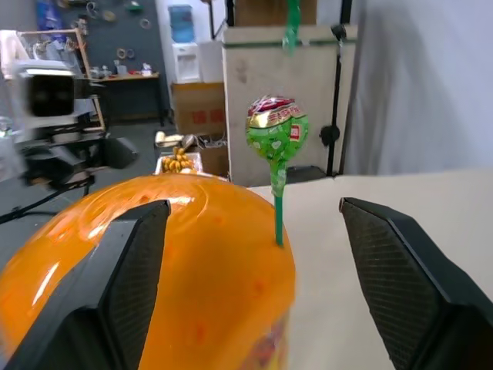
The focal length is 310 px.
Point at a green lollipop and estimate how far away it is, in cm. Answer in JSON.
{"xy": [276, 122], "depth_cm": 12.4}
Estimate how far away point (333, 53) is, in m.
0.916
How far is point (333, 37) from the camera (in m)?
0.898
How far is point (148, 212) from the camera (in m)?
0.087
